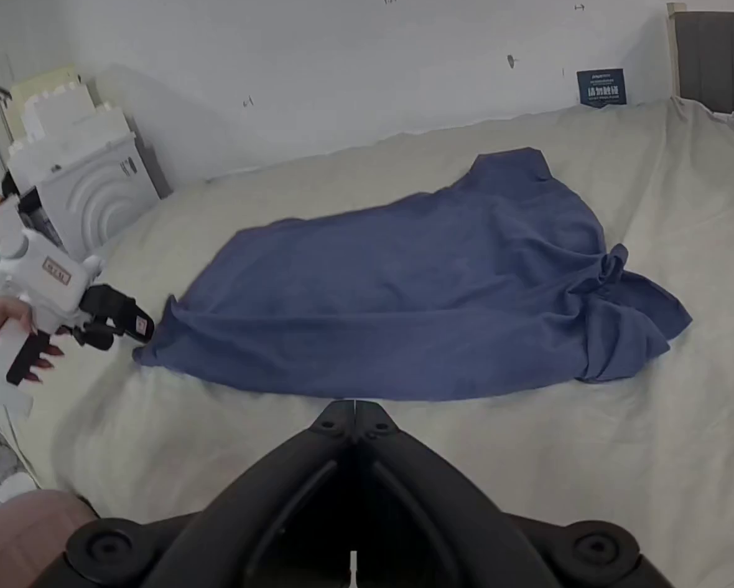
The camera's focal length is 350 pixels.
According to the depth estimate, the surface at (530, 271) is 36.1 centimeters from the camera.
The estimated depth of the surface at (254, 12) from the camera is 95.4 centimeters.
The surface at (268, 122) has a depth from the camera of 123.2 centimeters.
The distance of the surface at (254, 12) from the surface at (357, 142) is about 64.2 centimeters.
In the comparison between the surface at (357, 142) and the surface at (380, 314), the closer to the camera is the surface at (380, 314).
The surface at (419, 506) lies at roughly 6.4 centimeters from the camera.
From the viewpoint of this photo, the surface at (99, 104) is 131.6 centimeters away.
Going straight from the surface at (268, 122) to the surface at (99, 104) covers 108.1 centimeters.
